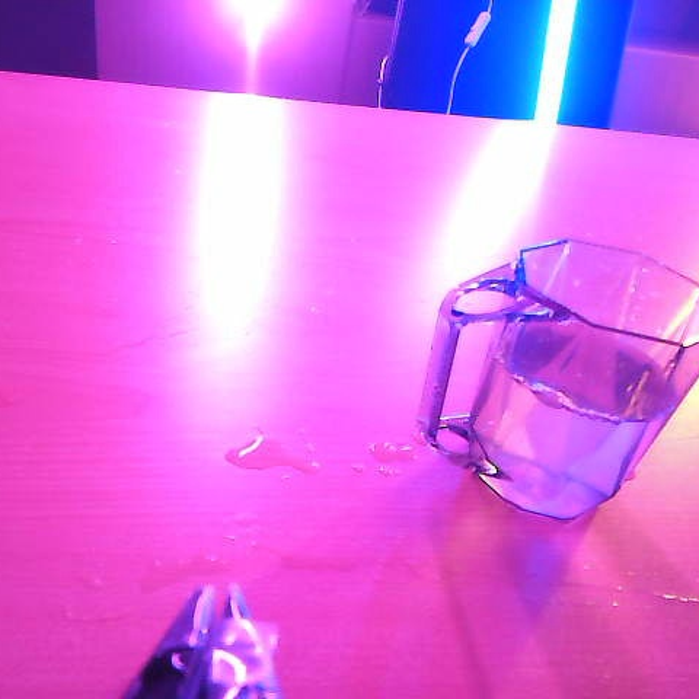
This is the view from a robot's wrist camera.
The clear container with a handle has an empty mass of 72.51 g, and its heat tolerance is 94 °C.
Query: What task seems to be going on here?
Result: Possibly cleaning up a spill
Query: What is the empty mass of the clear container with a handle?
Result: 72.51 g
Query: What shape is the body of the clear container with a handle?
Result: It is faceted, with flat sides and an angular, polygonal rim.
Query: The spill near (x=273, y=453): still ahead of the fingertips after they advance 8 centimeters in the direction they face? Write 1 for yes and 0 for no.
Result: 1
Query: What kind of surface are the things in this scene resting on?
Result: They are on a flat table with a faint wood grain, lit pink.
